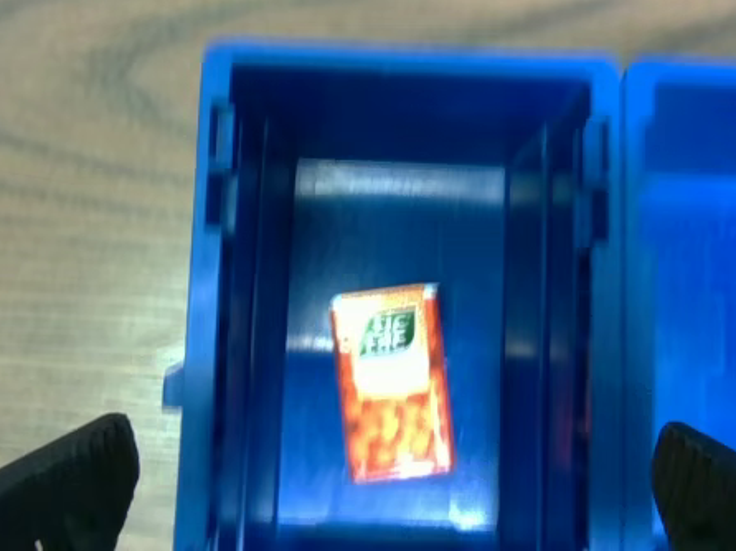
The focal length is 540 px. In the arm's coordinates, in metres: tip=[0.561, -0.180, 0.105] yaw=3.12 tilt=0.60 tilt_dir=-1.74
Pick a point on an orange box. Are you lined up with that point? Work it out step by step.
Orange box: at (393, 381)
Going straight down, the gripper lands at: (375, 396)
Gap right in the image ≈ 0.006 m
Gap up in the image ≈ 0.004 m
Image right, in the arm's axes = (cos(yaw), sin(yaw)) = (cos(3.12), sin(3.12)) = (-1.000, 0.022)
Image up, in the arm's axes = (-sin(yaw), cos(yaw)) = (-0.022, -1.000)
Move = gap right · image right + gap up · image up = 0.006 · (-1.000, 0.022) + 0.004 · (-0.022, -1.000) = (-0.006, -0.004) m
New position = tip + move = (0.561, -0.180) + (-0.006, -0.004) = (0.555, -0.184) m
Distance to move = √((-0.006)² + (-0.004)²) = 0.007 m
Lined up (within 0.02 m)? 0.007 < 0.02, so yes
